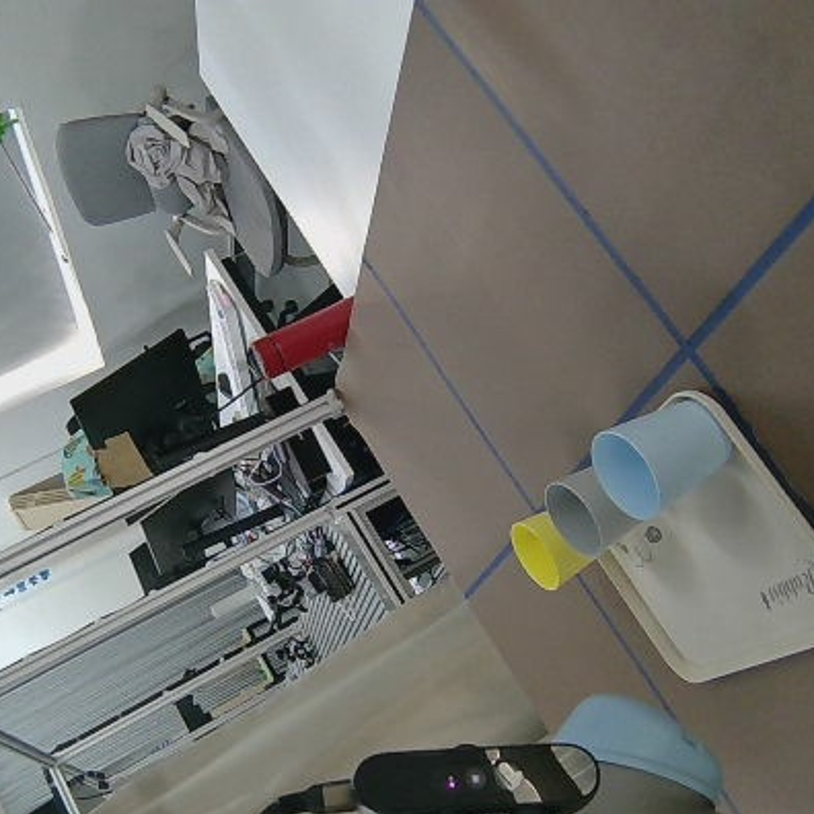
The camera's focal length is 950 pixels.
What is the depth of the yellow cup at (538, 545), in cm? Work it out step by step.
Actual size ≈ 8.0 cm
Edge pixels: (517, 523), (570, 578)
Apparent size = sqrt((570 - 517)^2 + (578 - 523)^2) = 76 px
Depth = focal length * actual size / apparent size = 950 * 8.0 / 76 = 100.0 cm
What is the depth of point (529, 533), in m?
0.983
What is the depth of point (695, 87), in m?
0.607
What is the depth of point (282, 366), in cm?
145.0
